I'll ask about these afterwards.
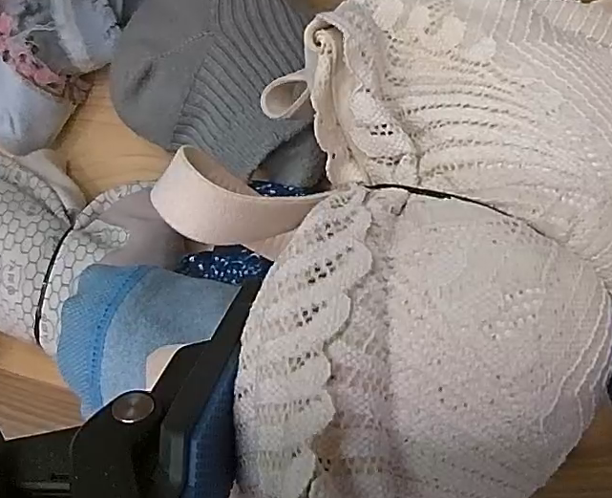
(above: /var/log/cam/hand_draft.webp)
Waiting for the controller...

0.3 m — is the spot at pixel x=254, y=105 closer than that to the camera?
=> Yes
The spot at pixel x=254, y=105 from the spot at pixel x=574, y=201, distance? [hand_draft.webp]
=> ~0.125 m
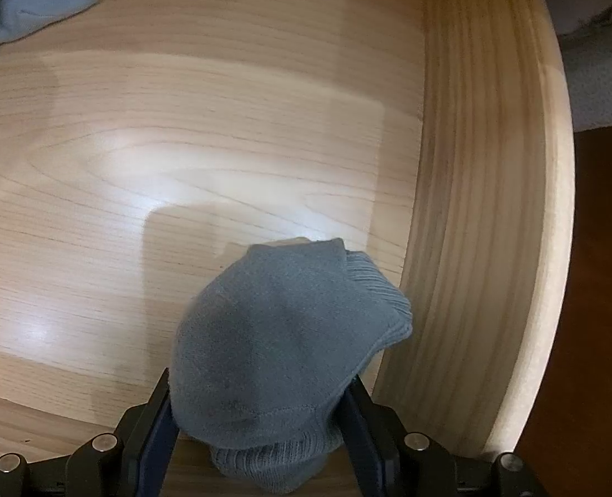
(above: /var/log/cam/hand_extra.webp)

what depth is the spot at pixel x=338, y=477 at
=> ~0.125 m
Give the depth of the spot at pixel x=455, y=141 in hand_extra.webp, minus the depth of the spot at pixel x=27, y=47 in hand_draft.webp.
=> -0.083 m
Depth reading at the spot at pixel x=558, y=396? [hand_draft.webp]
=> ~0.086 m
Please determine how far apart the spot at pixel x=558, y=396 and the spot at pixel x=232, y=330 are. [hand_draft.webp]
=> ~0.055 m
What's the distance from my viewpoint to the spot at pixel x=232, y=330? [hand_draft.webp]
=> ~0.103 m
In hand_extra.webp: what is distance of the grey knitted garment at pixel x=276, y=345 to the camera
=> ~0.093 m
